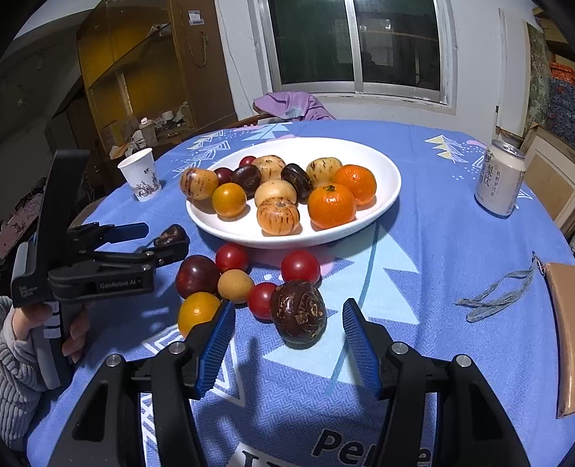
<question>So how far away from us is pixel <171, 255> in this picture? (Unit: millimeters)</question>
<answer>The camera is 180 mm from pixel <171, 255>.</answer>
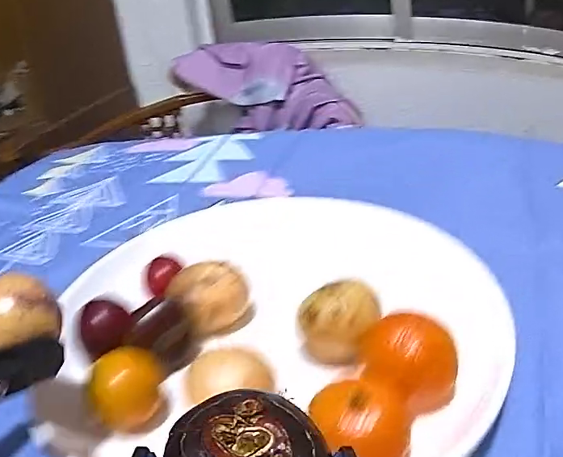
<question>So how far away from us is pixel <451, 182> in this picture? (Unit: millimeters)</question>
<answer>The camera is 442 mm from pixel <451, 182>.</answer>
